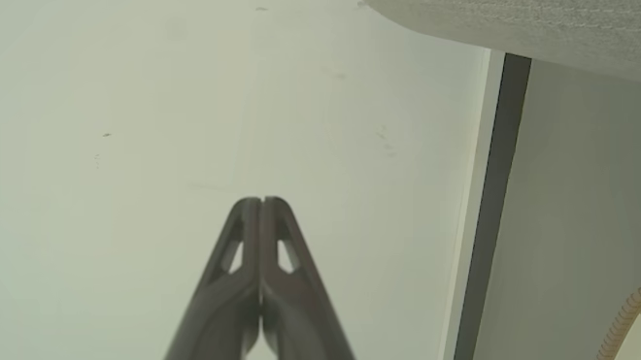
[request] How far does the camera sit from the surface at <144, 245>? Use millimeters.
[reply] About 683 mm.
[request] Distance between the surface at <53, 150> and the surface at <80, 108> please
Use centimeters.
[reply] About 7.1 cm.
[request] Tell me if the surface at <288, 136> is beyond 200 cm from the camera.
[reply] No
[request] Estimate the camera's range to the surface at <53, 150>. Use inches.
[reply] 23.7 in or so.
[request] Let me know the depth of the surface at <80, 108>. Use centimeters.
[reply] Looks like 58.7 cm.
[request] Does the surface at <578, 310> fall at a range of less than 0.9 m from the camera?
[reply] Yes
